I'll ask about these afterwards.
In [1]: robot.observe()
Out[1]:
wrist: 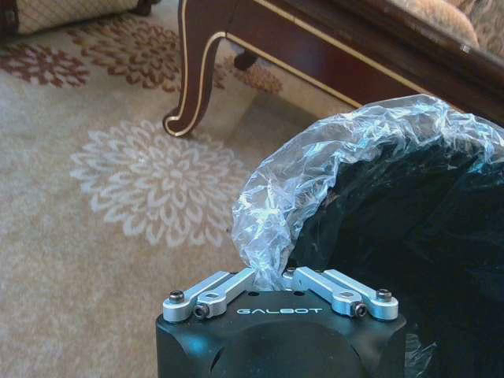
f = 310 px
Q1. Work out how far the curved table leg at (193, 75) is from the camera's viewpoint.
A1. approx. 769 millimeters

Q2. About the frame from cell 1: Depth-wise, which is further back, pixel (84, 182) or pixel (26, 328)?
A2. pixel (84, 182)

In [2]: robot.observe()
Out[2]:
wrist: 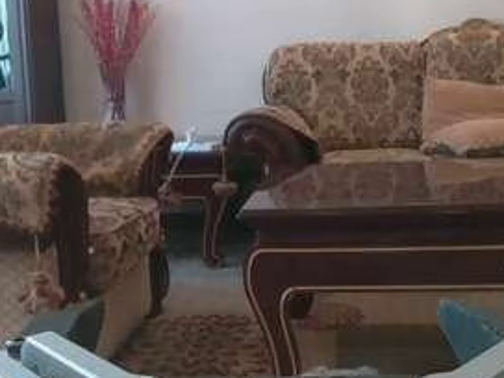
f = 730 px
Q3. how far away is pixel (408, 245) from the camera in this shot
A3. approx. 1712 millimeters

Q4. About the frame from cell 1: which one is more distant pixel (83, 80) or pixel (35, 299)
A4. pixel (83, 80)

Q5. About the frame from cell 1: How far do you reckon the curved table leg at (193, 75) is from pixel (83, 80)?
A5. approx. 367 millimeters

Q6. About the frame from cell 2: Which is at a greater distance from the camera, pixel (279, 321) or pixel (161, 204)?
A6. pixel (161, 204)

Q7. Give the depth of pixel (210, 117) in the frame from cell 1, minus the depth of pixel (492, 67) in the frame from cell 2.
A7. -2388 millimeters

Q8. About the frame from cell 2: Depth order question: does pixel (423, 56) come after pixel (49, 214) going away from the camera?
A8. yes

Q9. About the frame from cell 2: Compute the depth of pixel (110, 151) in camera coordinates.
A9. approx. 2438 millimeters

